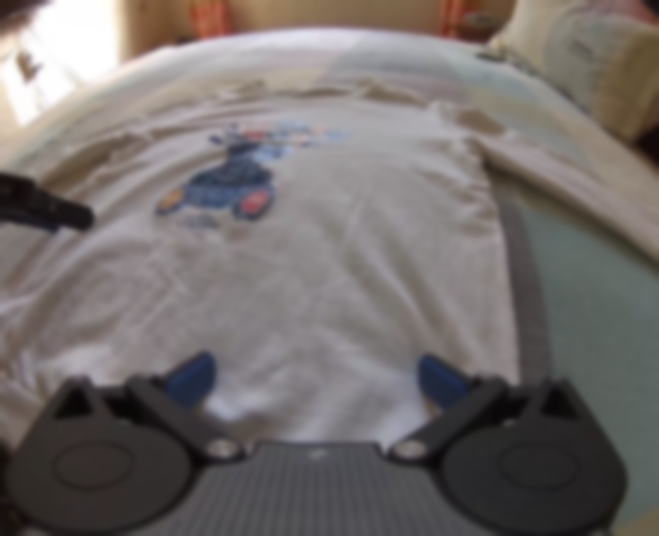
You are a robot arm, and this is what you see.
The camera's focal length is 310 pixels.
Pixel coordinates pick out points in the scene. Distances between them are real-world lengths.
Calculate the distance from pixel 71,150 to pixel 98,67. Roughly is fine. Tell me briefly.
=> From pixel 71,150 to pixel 98,67 it is 201 cm.
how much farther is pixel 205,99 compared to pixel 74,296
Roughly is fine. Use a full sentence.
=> Measured from the camera, pixel 205,99 sits behind pixel 74,296 by 24 cm.
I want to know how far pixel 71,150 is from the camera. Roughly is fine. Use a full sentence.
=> The estimated depth of pixel 71,150 from the camera is 36 cm.
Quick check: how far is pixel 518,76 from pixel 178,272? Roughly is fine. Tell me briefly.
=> distance from pixel 518,76 to pixel 178,272 is roughly 88 cm
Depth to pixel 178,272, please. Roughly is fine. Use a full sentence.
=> The estimated depth of pixel 178,272 from the camera is 19 cm.
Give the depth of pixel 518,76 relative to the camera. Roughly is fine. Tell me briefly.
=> Along the camera's viewing axis, pixel 518,76 is 61 cm out.
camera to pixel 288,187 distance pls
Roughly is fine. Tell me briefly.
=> The distance from the camera to pixel 288,187 is 24 cm.
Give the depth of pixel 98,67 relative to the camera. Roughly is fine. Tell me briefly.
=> The depth of pixel 98,67 is 143 cm.
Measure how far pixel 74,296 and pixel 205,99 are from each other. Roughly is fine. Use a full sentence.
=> Measured point to point, pixel 74,296 and pixel 205,99 are 37 cm apart.
